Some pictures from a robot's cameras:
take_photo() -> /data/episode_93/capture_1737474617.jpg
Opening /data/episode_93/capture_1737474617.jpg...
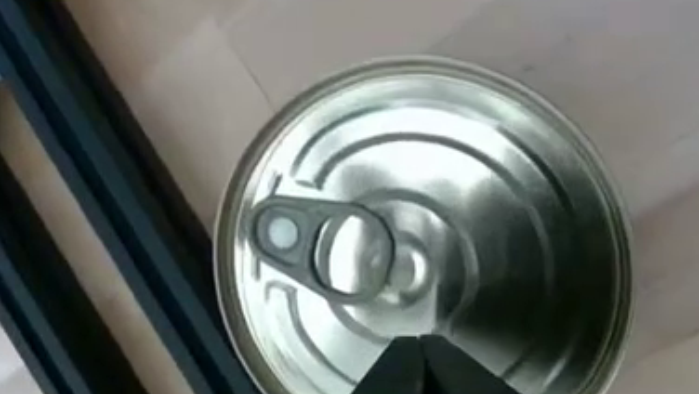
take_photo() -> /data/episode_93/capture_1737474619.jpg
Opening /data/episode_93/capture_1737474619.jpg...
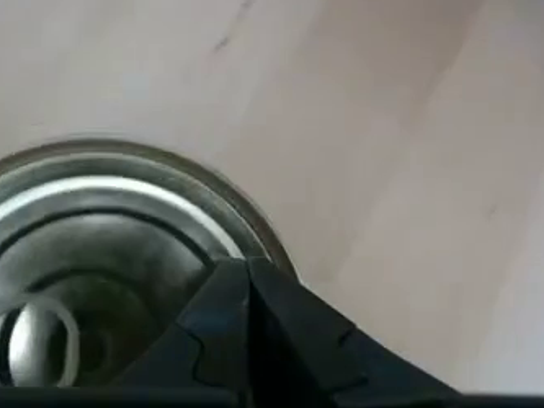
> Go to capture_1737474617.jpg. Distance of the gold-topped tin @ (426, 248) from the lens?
The gold-topped tin @ (426, 248) sits about 12.8 cm away.
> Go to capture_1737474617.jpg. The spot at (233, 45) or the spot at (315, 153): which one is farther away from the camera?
That's the spot at (233, 45).
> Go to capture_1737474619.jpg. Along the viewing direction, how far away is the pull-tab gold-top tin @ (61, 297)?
It's about 13.3 cm away.
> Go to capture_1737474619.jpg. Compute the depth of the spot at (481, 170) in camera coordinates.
It's about 18.4 cm away.
